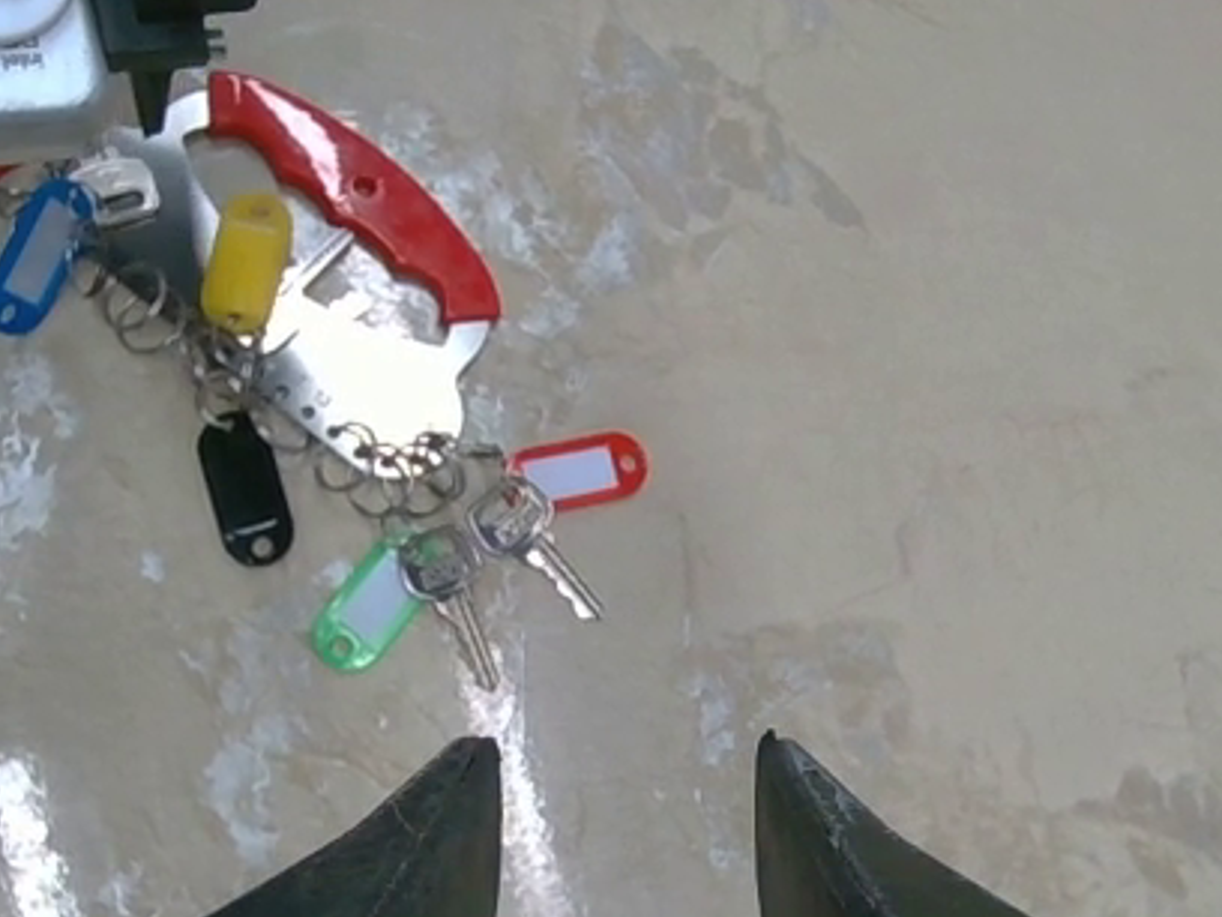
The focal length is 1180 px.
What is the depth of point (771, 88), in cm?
43.4
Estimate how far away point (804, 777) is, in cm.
12.5
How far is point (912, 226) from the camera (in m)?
0.439
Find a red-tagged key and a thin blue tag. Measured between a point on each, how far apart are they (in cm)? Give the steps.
Red-tagged key: at (594, 468), depth ≈ 38.8 cm
Thin blue tag: at (49, 229), depth ≈ 34.2 cm
Gap in the image plane ≈ 17.1 cm
Depth gap = 38.8 - 34.2 = 4.6 cm
Distance = √(gap in the image plane² + depth gap²) = √(17.1² + 4.6²) = 17.7 cm
